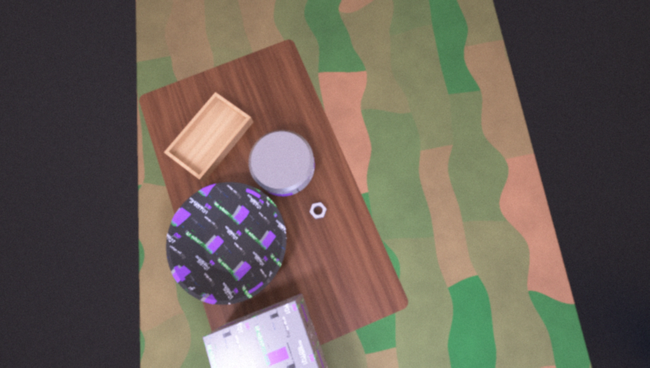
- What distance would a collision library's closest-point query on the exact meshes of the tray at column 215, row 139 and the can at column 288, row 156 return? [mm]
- About 34 millimeters
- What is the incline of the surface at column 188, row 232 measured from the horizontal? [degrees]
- About 41 degrees
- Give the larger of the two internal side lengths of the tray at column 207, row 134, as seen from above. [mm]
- About 101 millimeters
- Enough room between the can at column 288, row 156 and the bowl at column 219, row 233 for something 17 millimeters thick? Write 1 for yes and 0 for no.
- 0
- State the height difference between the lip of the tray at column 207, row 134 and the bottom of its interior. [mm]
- About 13 millimeters
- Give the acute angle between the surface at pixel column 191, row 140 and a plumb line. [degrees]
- About 89 degrees
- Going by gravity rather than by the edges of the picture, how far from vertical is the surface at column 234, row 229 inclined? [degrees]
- About 90 degrees
